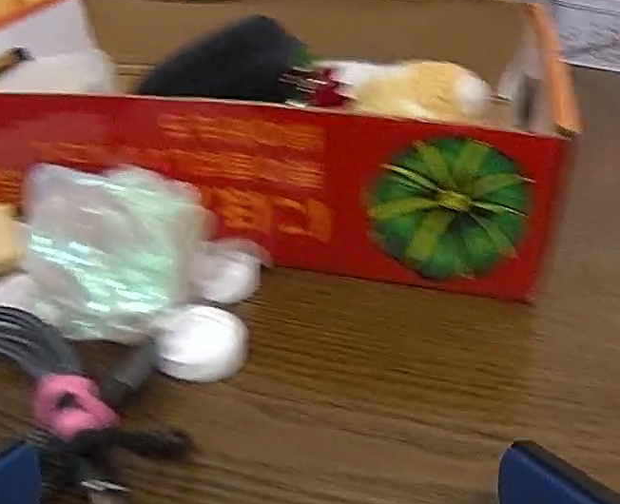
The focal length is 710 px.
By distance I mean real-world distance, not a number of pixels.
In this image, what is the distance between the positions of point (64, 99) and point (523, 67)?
0.258 metres

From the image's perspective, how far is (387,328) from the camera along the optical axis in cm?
25.3

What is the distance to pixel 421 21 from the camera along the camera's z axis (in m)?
0.432

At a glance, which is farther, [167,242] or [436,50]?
[436,50]

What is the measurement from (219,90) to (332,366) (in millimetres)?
122

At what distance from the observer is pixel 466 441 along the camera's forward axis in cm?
20.6

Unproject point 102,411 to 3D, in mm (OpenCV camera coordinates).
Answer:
(-59, 45, 192)

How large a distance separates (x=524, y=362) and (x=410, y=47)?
0.880ft

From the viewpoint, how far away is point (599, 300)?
268 millimetres

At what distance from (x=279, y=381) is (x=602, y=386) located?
11.1 cm

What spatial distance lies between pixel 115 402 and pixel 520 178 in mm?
153

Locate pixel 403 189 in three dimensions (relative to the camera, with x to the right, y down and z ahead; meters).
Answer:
(0.033, -0.022, 0.250)

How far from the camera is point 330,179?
0.255 meters

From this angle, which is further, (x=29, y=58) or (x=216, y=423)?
(x=29, y=58)

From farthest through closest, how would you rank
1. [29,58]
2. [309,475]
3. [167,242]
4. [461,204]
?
[29,58], [461,204], [167,242], [309,475]

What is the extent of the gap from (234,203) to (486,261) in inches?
3.85

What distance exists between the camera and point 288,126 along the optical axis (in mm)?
247

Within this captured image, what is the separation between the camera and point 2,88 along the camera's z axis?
380 mm

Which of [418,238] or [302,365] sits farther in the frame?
[418,238]

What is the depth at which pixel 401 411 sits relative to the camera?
0.218m

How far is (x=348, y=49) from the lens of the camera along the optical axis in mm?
454

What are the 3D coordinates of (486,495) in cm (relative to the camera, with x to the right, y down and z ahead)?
(5.1, 6.9, 18.9)

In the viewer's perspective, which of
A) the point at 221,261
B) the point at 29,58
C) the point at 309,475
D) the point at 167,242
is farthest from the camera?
the point at 29,58
